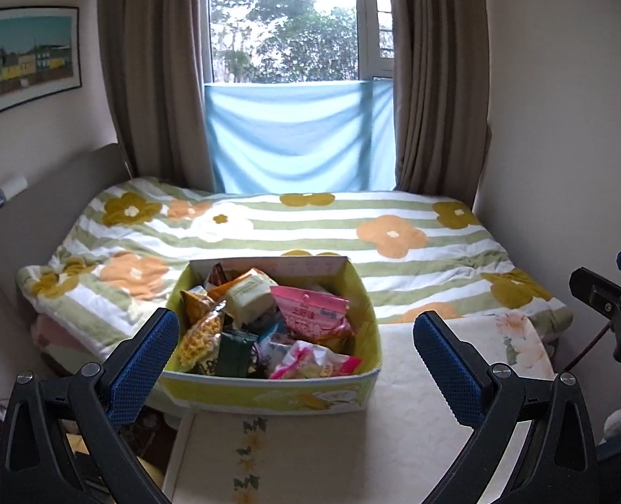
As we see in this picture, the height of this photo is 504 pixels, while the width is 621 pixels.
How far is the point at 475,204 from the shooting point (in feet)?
4.740

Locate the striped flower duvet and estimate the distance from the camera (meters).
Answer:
(388,245), 1.121 meters

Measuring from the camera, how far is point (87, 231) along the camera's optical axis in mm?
976

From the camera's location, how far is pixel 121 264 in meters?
0.880

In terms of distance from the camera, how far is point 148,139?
1256 millimetres

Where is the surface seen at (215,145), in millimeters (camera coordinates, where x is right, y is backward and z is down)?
(-543, -1449, -606)

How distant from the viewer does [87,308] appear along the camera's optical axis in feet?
2.164

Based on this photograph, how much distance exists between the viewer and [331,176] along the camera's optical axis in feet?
5.144

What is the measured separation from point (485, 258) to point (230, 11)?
5.853ft

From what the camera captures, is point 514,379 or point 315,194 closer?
point 514,379

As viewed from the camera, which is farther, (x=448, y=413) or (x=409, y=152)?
(x=409, y=152)

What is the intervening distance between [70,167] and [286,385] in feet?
4.598

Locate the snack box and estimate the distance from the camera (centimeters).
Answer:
(271, 391), 31.9 centimeters

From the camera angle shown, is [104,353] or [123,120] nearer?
[104,353]

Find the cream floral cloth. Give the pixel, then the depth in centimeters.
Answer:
(410, 430), 35.7 centimeters

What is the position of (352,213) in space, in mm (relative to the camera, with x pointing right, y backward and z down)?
(199, -1294, -179)

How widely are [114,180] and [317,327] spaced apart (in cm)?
145.7

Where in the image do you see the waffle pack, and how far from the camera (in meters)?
(201,343), 0.359 meters

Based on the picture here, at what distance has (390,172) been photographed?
155.5 centimetres

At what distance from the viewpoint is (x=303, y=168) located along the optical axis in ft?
5.062

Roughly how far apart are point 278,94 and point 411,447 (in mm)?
1562
